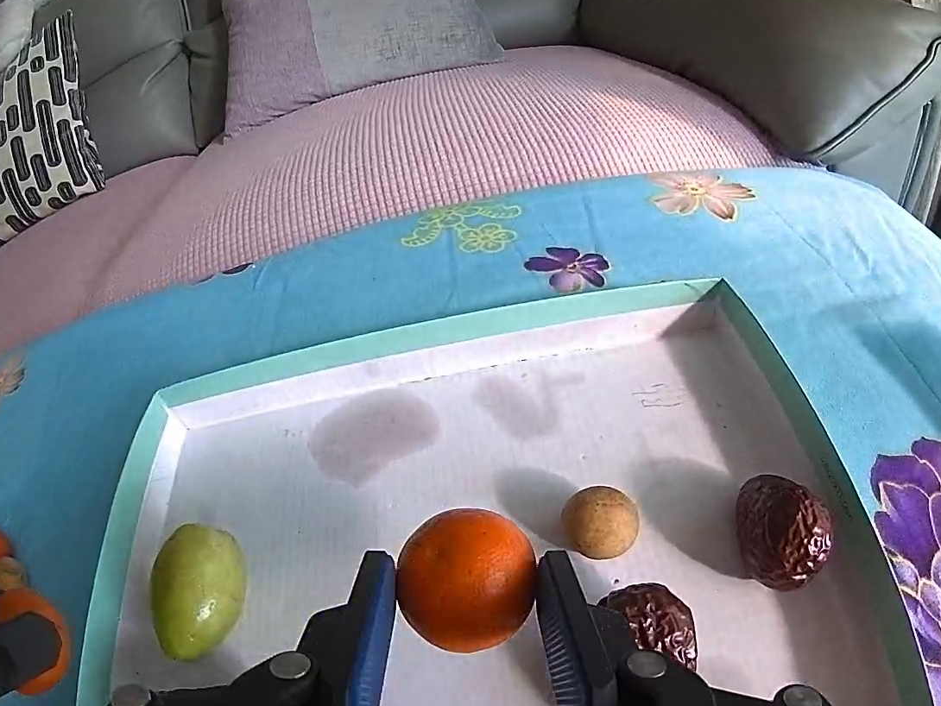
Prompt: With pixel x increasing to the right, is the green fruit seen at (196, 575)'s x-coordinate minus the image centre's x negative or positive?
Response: Negative.

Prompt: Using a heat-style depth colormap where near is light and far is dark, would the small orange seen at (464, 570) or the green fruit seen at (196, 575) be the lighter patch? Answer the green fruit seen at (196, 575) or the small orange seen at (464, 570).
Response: The small orange.

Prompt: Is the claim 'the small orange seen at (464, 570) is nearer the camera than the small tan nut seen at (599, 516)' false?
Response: No.

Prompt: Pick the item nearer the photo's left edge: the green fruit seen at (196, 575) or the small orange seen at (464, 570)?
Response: The green fruit.

